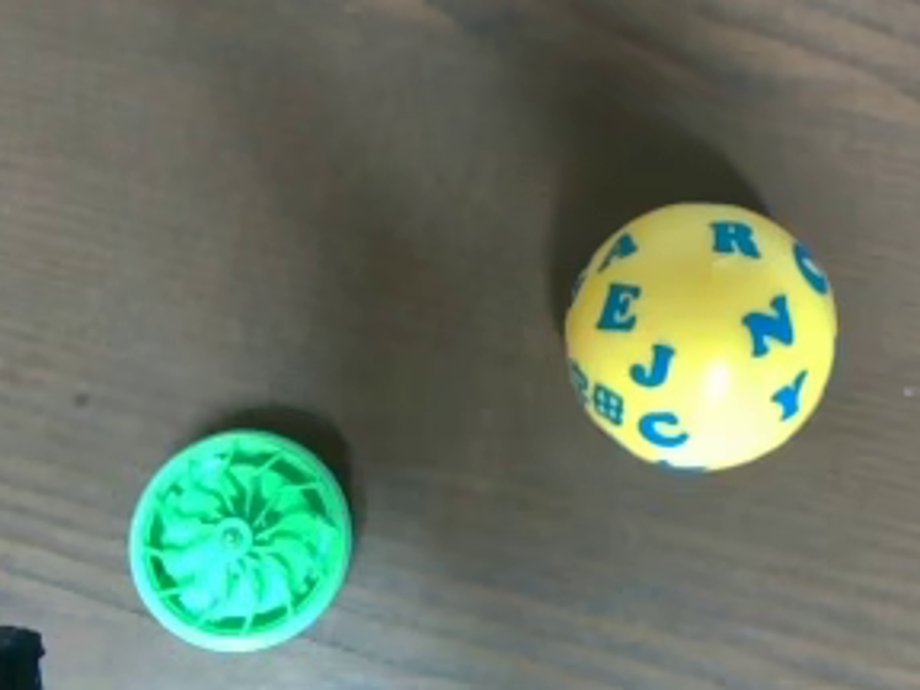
If this photo were rotated 180 degrees, would the green disc near [241, 528] end up to the left or right of the yellow ball near [701, 324]?
A) right B) left
=> A) right
If the photo were rotated 180 degrees, which side would the green disc near [241, 528] end up on, right or left?
A) left B) right
=> B) right
Want the yellow ball near [701, 324] farther from the image centre? Push it from which side, right or left?
A) left B) right
=> A) left
